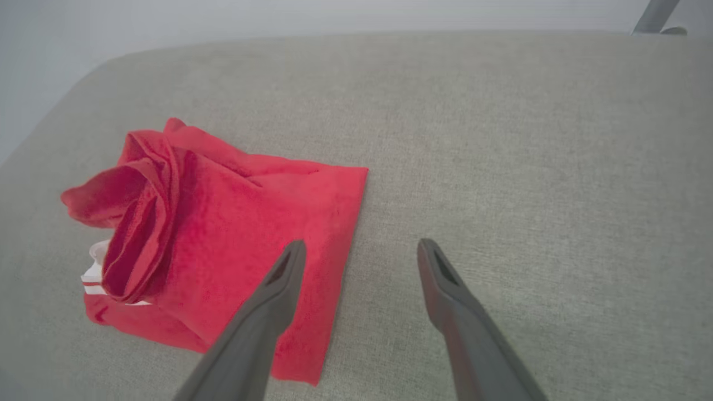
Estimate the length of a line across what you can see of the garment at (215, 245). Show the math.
Actual size ≈ 20.1 cm
Opposite edges: (67, 206), (341, 278)
Size in the image = √((341 − 67)² + (278 − 206)²) = 283 px
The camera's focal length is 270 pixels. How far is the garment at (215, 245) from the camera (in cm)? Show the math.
Distance from the camera = focal length × actual size / size in the image = 270 × 20.1 / 283 = 19.2 cm
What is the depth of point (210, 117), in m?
0.32
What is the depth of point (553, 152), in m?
0.22
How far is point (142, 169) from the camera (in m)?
0.18
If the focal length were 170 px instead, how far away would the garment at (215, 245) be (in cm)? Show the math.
Distance from the camera = focal length × actual size / size in the image = 170 × 20.1 / 283 = 12.1 cm
